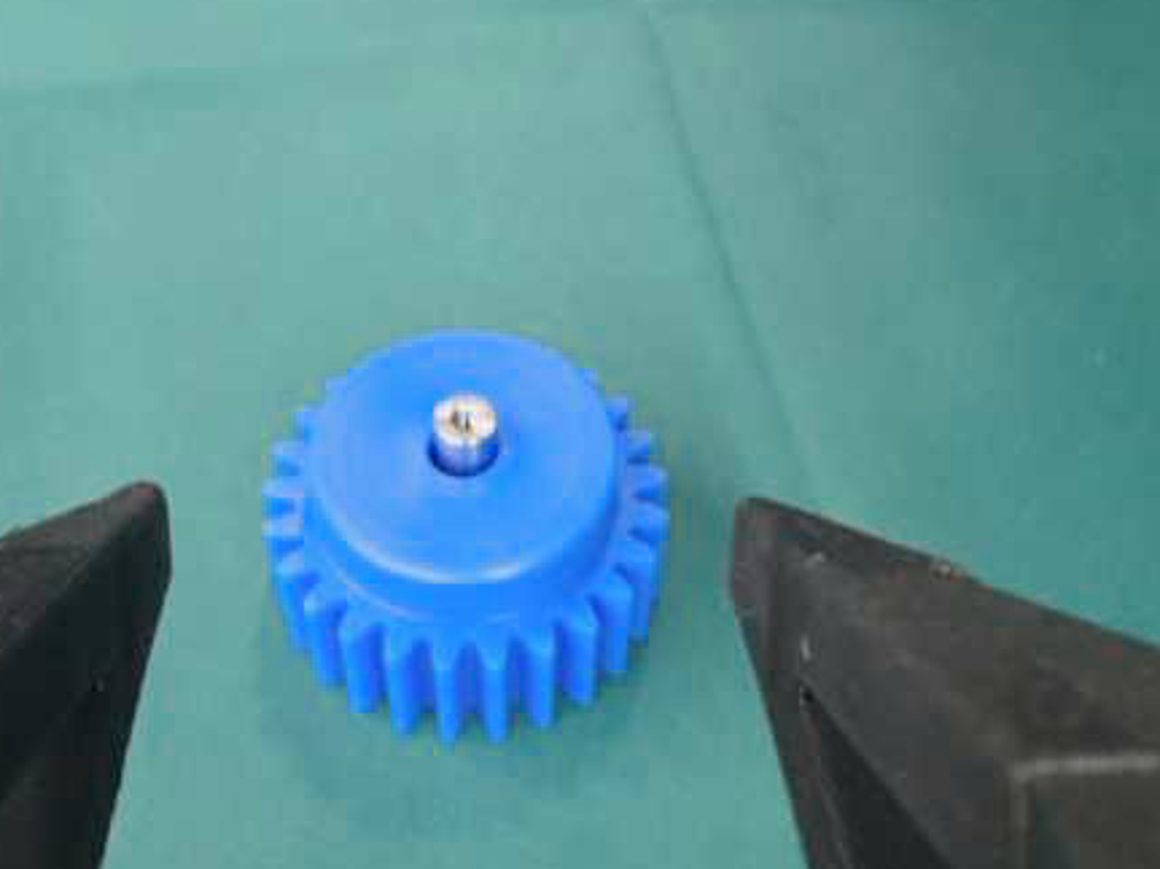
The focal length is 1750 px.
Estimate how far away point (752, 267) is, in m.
0.411
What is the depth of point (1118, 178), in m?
0.424
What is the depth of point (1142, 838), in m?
0.090
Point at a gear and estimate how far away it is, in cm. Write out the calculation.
Position in the image: (466, 507)
Opposite edges: (271, 544), (668, 523)
Size in pixels = √((668 − 271)² + (544 − 523)²) = 398 px
Physical size ≈ 7.7 cm
Depth = focal length × physical size / size in pixels = 1750 × 7.7 / 398 = 33.9 cm
